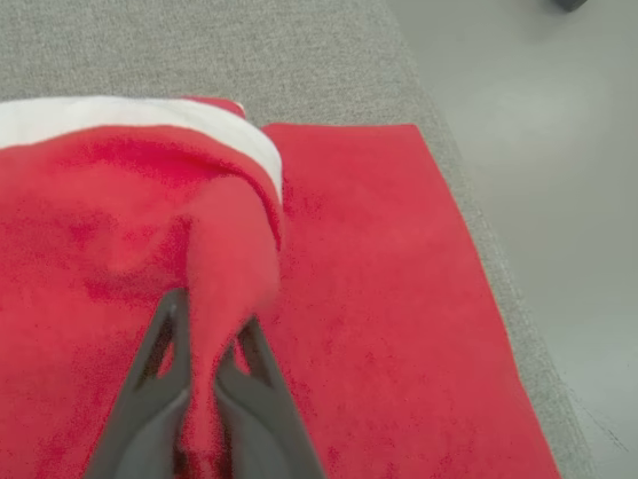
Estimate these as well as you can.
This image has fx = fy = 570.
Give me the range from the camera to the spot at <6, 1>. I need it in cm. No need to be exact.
approx. 23 cm
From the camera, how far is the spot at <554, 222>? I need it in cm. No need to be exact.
approx. 60 cm
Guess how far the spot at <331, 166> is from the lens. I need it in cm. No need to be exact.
approx. 22 cm
